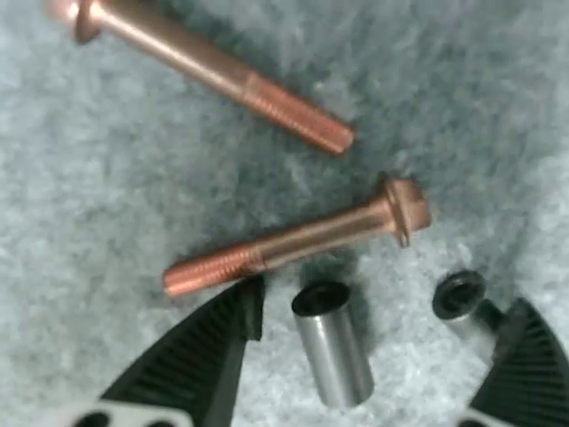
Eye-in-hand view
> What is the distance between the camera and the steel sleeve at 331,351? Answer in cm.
roughly 11.5 cm
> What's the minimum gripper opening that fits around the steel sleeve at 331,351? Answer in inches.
roughly 0.6 in
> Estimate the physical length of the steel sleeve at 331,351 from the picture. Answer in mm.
roughly 38 mm
